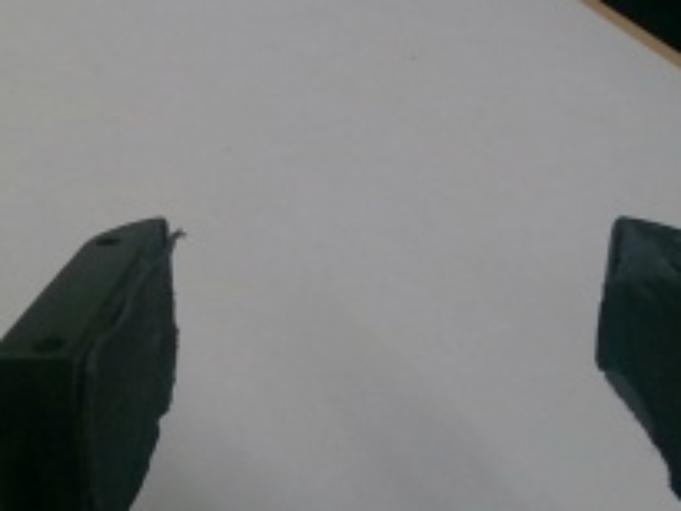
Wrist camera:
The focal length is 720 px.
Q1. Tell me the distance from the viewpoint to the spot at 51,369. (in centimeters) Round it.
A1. The camera sees the spot at 51,369 at a depth of 7 centimeters.

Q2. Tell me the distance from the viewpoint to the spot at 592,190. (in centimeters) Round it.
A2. The camera sees the spot at 592,190 at a depth of 27 centimeters.

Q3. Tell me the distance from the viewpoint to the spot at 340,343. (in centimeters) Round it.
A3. The camera sees the spot at 340,343 at a depth of 17 centimeters.

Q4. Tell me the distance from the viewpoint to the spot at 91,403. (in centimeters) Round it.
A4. The camera sees the spot at 91,403 at a depth of 7 centimeters.

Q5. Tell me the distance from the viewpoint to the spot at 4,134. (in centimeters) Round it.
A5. The camera sees the spot at 4,134 at a depth of 18 centimeters.

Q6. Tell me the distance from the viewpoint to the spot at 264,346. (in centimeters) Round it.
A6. The camera sees the spot at 264,346 at a depth of 16 centimeters.

